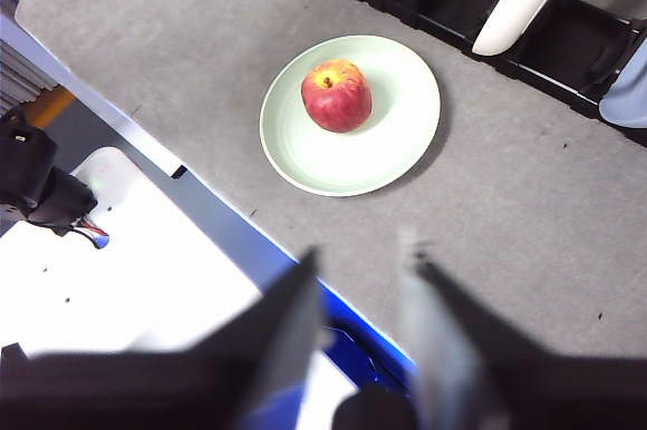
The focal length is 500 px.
the apple width across (millimeters) ... 68
estimated width of the cream-white plate (millimeters) ... 198
the apple camera depth (millimeters) ... 498
